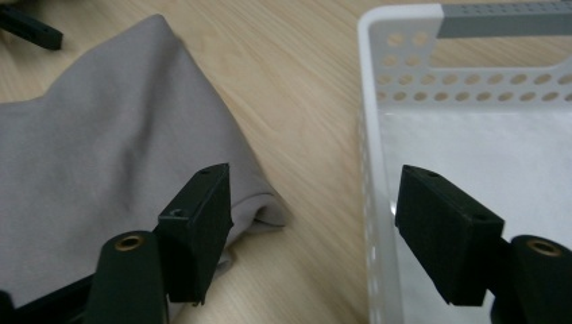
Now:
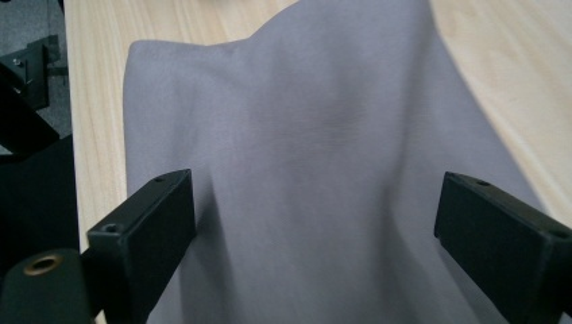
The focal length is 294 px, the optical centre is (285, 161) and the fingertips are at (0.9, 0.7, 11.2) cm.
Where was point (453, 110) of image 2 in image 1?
[191, 94]
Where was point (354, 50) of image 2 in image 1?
[115, 76]
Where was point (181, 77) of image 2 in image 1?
out of view
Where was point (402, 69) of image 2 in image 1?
[146, 78]
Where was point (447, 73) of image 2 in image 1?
[189, 73]
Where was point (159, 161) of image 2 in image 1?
out of view
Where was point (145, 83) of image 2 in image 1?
out of view
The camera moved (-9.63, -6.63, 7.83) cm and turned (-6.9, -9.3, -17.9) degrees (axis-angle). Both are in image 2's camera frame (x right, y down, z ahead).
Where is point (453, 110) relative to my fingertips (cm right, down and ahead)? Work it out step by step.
Match in image 1: (191, 94)
Lens distortion: small
With the camera's turn undone = (191, 94) rotated by (6.9, 9.3, 17.9) degrees = (269, 40)
Disparity in x = 269 − 453 = -184 px
Pixels from centre = 269 − 285 = -16 px
Depth = (focal length × move right − pixels from centre × move ahead) ÷ disparity = (294 × (-9.63) − (-16) × 7.83) ÷ (-184) = (-2831.22 − (-125.28)) ÷ (-184) = -2705.94 ÷ (-184) = 14.7 cm
Right of the camera = (x − centre x) × depth ÷ focal length = (453 − 285) × 14.7 ÷ 294 = 8.4 cm
Down from the camera = (y − centre y) × depth ÷ focal length = (110 − 161) × 14.7 ÷ 294 = -2.5 cm
From the fingertips = (right, down, depth) − fingertips = (8.4, -2.5, 14.7) − (0.9, 0.7, 11.2) = (7.5, -3.2, 3.5) cm
Between the fingers? no
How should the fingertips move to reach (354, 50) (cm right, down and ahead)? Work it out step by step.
Match in image 1: (115, 76)
Lens distortion: small
With the camera's turn undone = (115, 76) rotated by (6.9, 9.3, 17.9) degrees = (204, 3)
Disparity in x = 204 − 354 = -150 px
Pixels from centre = 204 − 285 = -81 px
Depth = (focal length × move right − pixels from centre × move ahead) ÷ disparity = (294 × (-9.63) − (-81) × 7.83) ÷ (-150) = (-2831.22 − (-634.23)) ÷ (-150) = -2196.99 ÷ (-150) = 14.6 cm
Right of the camera = (x − centre x) × depth ÷ focal length = (354 − 285) × 14.6 ÷ 294 = 3.4 cm
Down from the camera = (y − centre y) × depth ÷ focal length = (50 − 161) × 14.6 ÷ 294 = -5.5 cm
From the fingertips = (right, down, depth) − fingertips = (3.4, -5.5, 14.6) − (0.9, 0.7, 11.2) = (2.5, -6.2, 3.4) cm
Between the fingers? no
